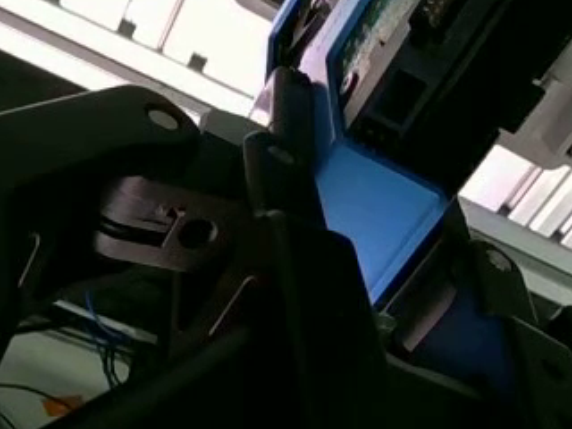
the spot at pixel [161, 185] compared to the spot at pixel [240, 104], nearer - The spot at pixel [161, 185]
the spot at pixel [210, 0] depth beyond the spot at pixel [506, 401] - 0.268 m
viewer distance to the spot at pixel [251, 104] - 0.388 m
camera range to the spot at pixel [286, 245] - 0.092 m
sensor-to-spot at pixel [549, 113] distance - 0.370 m
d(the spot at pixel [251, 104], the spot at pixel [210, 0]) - 0.060 m
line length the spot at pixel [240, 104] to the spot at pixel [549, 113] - 0.166 m
